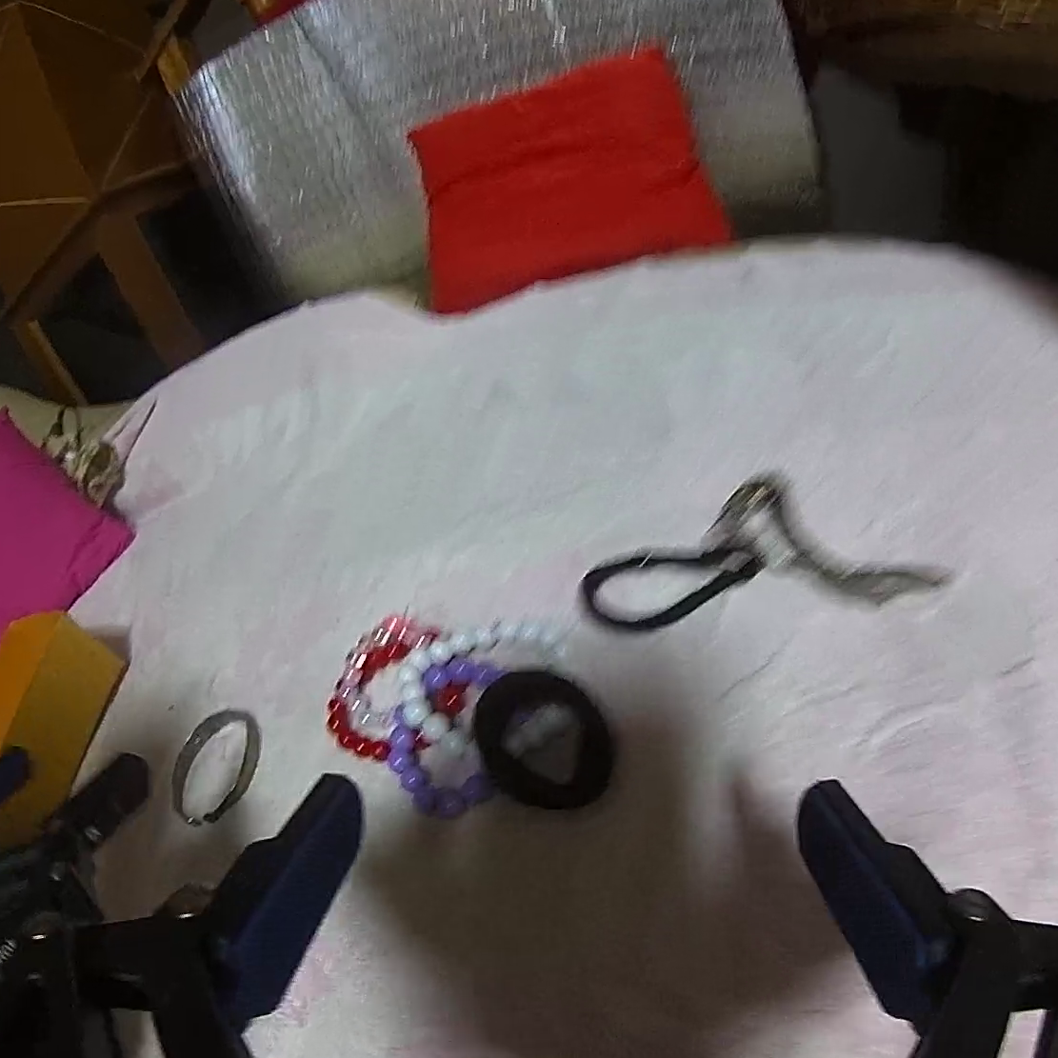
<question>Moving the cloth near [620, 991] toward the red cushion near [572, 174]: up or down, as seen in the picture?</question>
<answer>Up.</answer>
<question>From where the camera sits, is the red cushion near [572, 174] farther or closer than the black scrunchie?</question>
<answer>Farther.</answer>
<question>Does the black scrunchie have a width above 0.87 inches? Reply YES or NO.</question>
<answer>YES.</answer>
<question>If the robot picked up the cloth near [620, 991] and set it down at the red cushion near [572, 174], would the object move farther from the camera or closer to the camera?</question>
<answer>Farther.</answer>
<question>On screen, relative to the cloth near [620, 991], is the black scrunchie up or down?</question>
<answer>Up.</answer>
